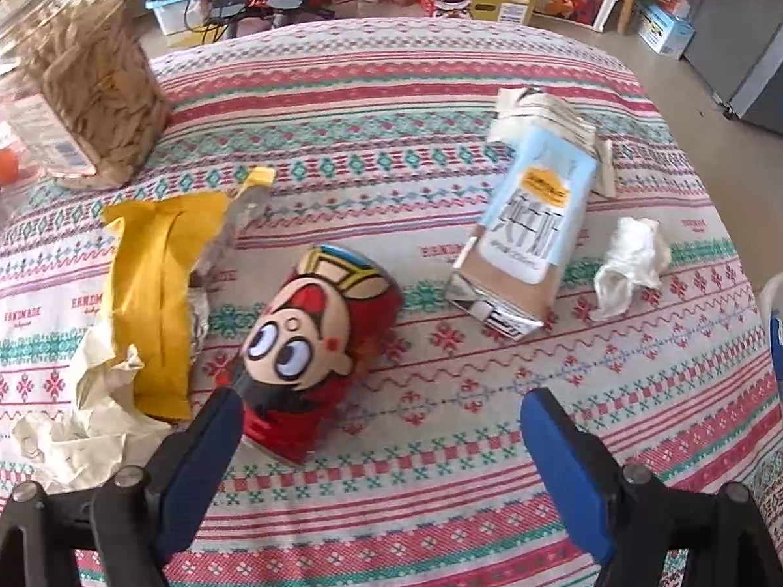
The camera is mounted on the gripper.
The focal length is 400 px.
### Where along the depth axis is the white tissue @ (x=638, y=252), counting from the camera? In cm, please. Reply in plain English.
The white tissue @ (x=638, y=252) is at a depth of 18 centimeters.

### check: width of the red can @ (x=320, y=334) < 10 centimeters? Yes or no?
Yes.

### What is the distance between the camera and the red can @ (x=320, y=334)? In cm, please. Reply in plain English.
The camera is separated from the red can @ (x=320, y=334) by 15 centimeters.

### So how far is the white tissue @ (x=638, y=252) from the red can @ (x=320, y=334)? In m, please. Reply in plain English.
The distance of the white tissue @ (x=638, y=252) from the red can @ (x=320, y=334) is about 0.17 meters.

